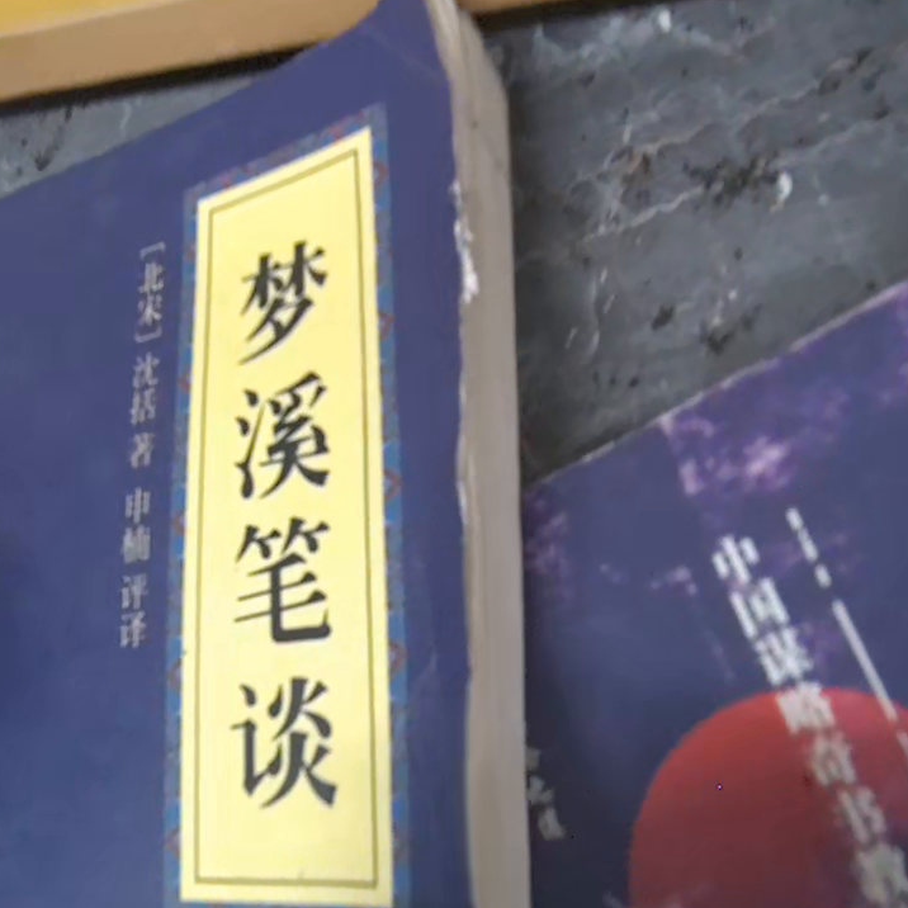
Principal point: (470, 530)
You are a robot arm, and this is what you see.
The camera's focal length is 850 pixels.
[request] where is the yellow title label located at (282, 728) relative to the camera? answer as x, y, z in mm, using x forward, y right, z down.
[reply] (103, -17, 20)
